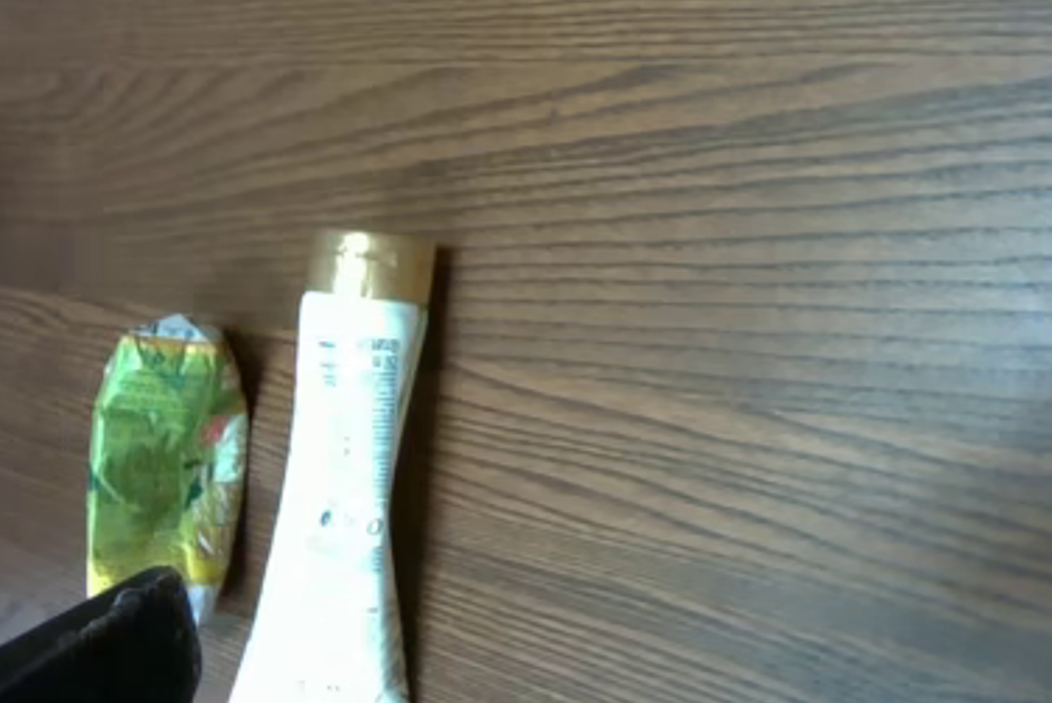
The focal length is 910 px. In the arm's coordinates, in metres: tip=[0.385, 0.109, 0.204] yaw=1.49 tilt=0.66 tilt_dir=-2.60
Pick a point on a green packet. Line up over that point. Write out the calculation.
Green packet: at (172, 413)
Going straight down, the gripper lands at: (911, 458)
Gap right in the picture ≈ -0.292 m
Gap up in the picture ≈ 0.008 m
Picture right, in the arm's axes = (cos(yaw), sin(yaw)) = (cos(1.49), sin(1.49)) = (0.081, 0.997)
Picture up, in the arm's axes = (-sin(yaw), cos(yaw)) = (-0.997, 0.081)
Move = gap right × picture right + gap up × picture up = -0.292 × (0.081, 0.997) + 0.008 × (-0.997, 0.081) = (-0.032, -0.290) m
Goal = tip + move = (0.385, 0.109) + (-0.032, -0.290) = (0.353, -0.181) m
Length of the move = √((-0.032)² + (-0.290)²) = 0.292 m
Lined up before the move (within 0.02 m)? 0.292 ≥ 0.02, so no
